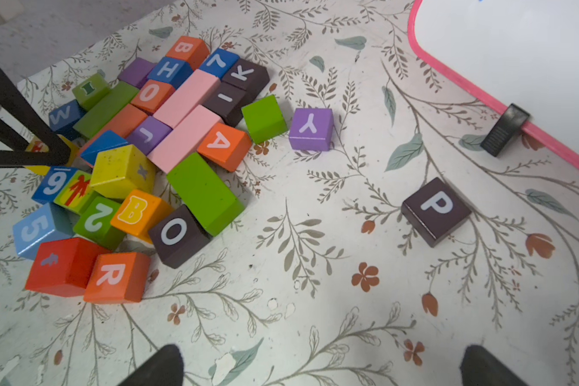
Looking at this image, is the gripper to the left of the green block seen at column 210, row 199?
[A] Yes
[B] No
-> B
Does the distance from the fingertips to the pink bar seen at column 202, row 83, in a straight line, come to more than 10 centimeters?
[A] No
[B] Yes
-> B
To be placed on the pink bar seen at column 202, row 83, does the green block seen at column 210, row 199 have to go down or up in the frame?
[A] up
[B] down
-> A
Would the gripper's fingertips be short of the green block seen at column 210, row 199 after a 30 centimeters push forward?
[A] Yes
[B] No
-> B
